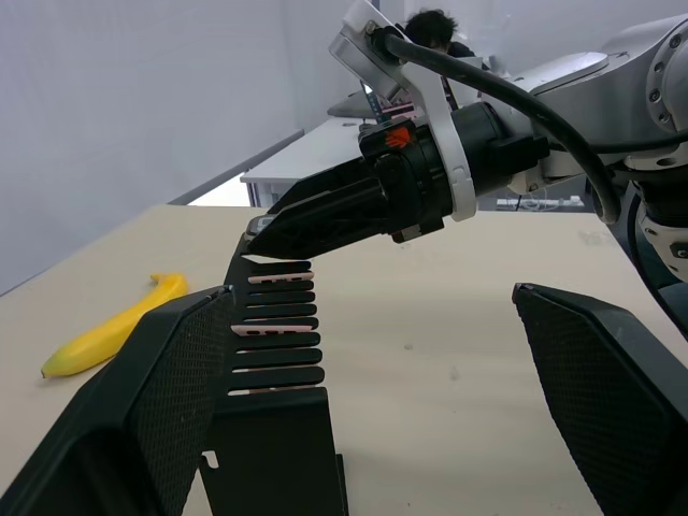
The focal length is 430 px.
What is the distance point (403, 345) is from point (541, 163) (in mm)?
237

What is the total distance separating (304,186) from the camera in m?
0.24

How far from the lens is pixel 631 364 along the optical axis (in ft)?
0.21

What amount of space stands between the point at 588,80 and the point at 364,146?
0.373 feet

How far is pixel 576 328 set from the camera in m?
0.08

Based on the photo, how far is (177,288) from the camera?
20.06 inches

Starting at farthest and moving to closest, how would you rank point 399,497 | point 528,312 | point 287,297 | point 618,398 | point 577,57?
point 399,497
point 577,57
point 287,297
point 528,312
point 618,398

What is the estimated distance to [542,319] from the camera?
9.1 centimetres

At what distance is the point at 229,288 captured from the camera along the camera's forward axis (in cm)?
10.4

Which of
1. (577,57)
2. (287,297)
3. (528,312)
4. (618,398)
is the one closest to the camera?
(618,398)

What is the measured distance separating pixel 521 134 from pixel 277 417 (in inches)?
6.84

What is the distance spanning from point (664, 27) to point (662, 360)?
212 millimetres

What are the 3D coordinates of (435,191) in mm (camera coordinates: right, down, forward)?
(47, -33, 208)

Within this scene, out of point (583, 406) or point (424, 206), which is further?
point (424, 206)

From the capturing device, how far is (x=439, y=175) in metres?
0.21

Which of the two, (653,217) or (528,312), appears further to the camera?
(653,217)

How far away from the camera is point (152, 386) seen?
62mm

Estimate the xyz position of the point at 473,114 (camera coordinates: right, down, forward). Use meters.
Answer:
(0.068, -0.074, 0.216)

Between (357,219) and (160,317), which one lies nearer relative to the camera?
(160,317)

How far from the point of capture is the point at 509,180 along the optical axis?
21.8 centimetres

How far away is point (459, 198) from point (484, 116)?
0.05 metres

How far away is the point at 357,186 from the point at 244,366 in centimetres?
9.6

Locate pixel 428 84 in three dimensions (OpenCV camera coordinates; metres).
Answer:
(0.040, -0.080, 0.193)
